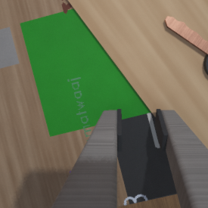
Looking at this photo, is the spot at pixel (125, 182) or the spot at pixel (163, 18) farther from where the picture was taken?

Probably the spot at pixel (125, 182).

What's the depth to the spot at pixel (10, 116)? Round it.

Its depth is about 11 cm.

Depth-wise, which is further back, the spot at pixel (30, 136) or the spot at pixel (204, 18)?

The spot at pixel (30, 136), I'd say.

